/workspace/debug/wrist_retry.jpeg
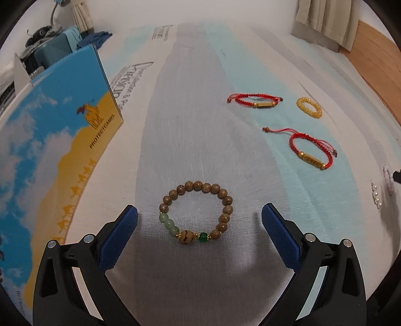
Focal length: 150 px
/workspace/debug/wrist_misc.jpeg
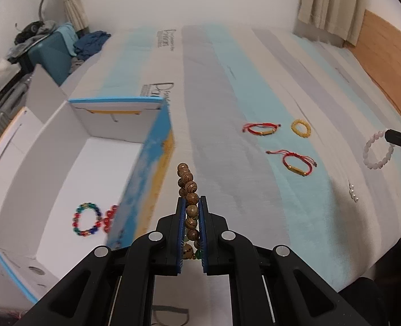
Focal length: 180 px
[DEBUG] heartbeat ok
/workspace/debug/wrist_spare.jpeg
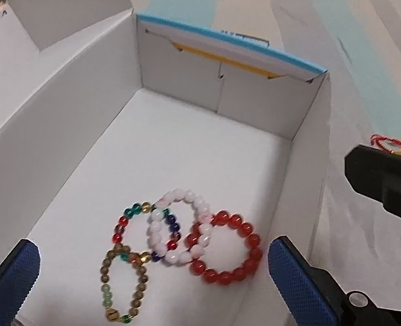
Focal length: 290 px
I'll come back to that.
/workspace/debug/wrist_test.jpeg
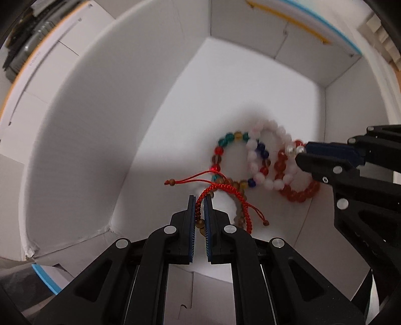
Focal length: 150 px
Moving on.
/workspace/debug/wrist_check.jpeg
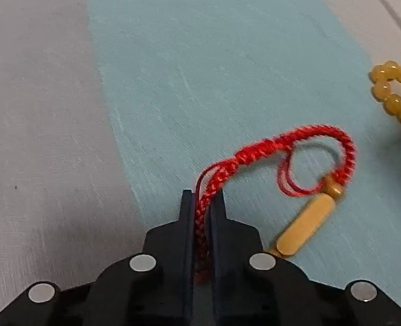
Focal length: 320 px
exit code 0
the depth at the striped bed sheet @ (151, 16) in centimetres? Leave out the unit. 16.7
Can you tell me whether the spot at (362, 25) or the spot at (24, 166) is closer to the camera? spot at (24, 166)
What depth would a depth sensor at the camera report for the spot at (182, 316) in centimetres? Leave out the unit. 7.0
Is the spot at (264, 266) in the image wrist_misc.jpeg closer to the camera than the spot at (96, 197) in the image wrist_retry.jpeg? yes
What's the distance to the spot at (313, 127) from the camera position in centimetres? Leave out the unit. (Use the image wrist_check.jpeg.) 13.8
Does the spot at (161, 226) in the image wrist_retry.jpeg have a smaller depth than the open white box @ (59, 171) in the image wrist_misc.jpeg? yes
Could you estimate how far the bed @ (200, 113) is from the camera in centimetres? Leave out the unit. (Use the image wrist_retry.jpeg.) 20.3
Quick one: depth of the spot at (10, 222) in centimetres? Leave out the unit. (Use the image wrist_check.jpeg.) 11.7
